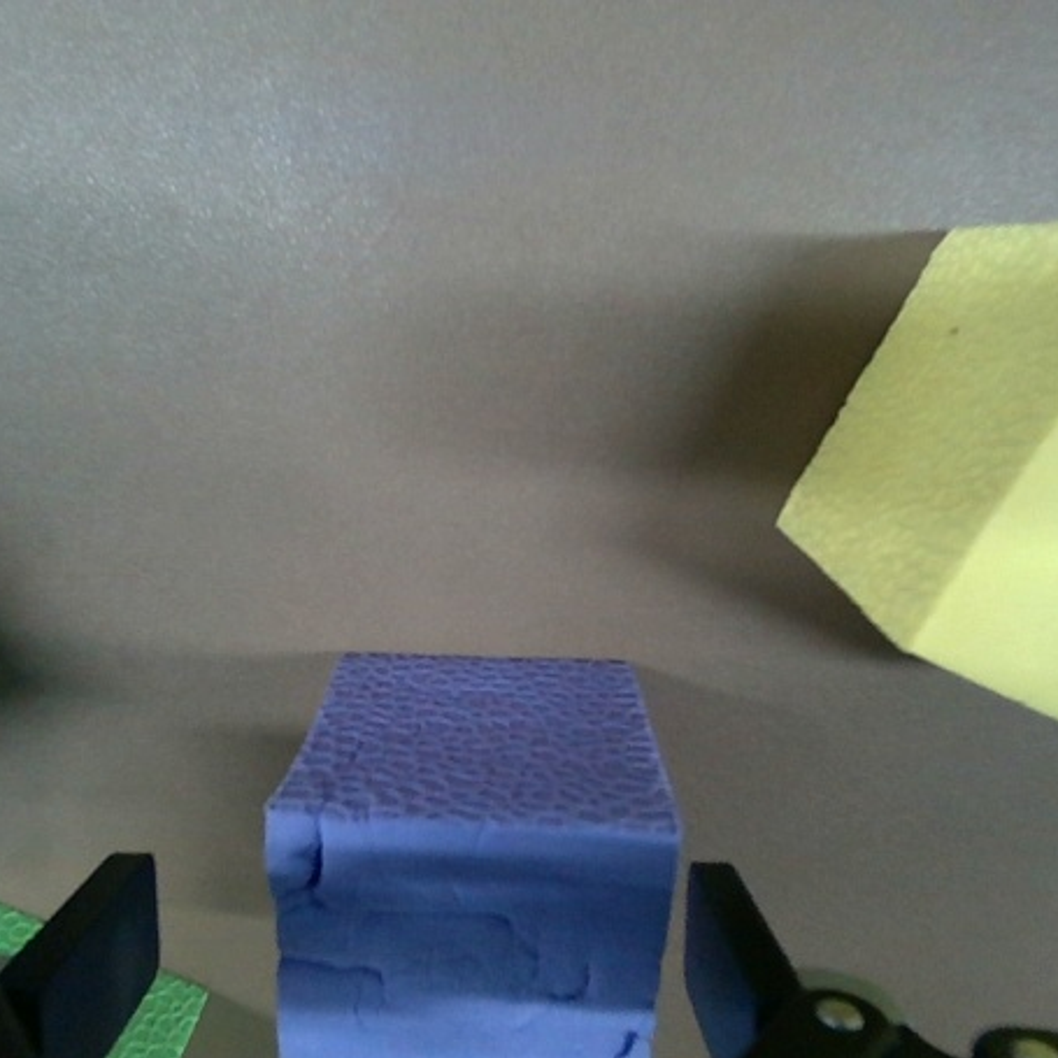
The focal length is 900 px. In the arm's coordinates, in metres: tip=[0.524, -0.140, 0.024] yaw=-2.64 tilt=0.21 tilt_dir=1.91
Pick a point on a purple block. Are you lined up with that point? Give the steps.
Purple block: pixel (473, 894)
Spot straight below the gripper: (422, 908)
Error right in the picture ~ 0.010 m
Error up in the picture ~ 0.025 m
Picture right, in the arm's axes = (cos(yaw), sin(yaw)) = (cos(-2.64), sin(-2.64)) = (-0.877, -0.481)
Picture up, in the arm's axes = (-sin(yaw), cos(yaw)) = (0.481, -0.877)
Move = error right * picture right + error up * picture up = 0.010 * (-0.877, -0.481) + 0.025 * (0.481, -0.877) = (0.003, -0.027) m
Goal = tip + move = (0.524, -0.140) + (0.003, -0.027) = (0.527, -0.167) m
Length of the move = sqrt(0.003**2 + (-0.027)**2) = 0.027 m
Lined up (within 0.02 m)? 0.027 >= 0.02, so no
